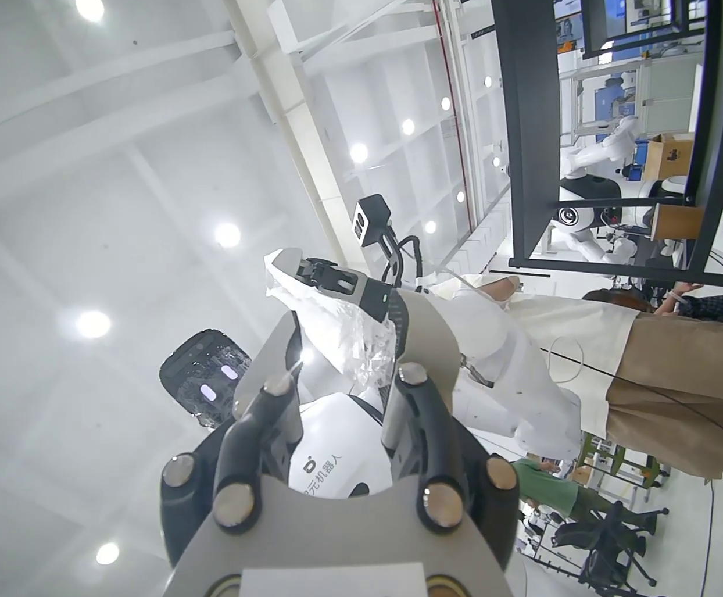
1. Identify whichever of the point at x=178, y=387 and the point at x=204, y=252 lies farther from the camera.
the point at x=204, y=252
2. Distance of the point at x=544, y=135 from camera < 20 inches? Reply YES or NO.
NO
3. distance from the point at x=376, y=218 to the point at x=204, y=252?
125.9 inches
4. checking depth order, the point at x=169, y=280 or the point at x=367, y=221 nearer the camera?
the point at x=367, y=221
